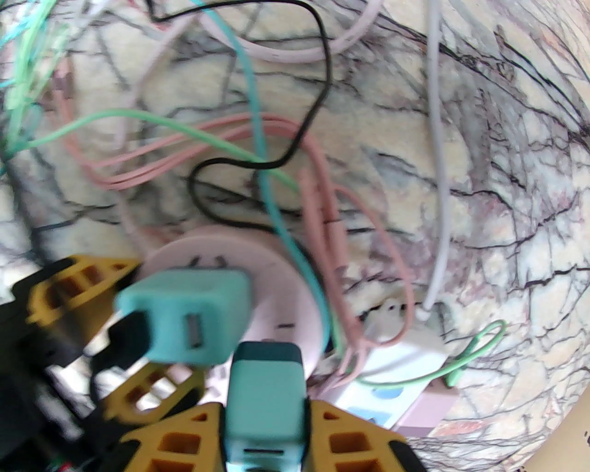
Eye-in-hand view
[request] Would you say pixel (261, 125) or the teal plug at (265, 382) is farther from the camera?
[A] pixel (261, 125) [B] the teal plug at (265, 382)
[reply] A
[request] Estimate how far the teal plug at (265, 382) lies from pixel (261, 125) in the physical scene.
[A] 20.2 cm [B] 35.5 cm [C] 11.5 cm [D] 6.5 cm
[reply] C
[request] How far is pixel (85, 313) from where the picture was taken?
[A] 33.1 cm [B] 19.7 cm [C] 11.7 cm
[reply] C
[request] Say how far pixel (85, 313) is from pixel (99, 12).
[A] 17.7 cm [B] 4.4 cm [C] 8.8 cm [D] 2.2 cm
[reply] A
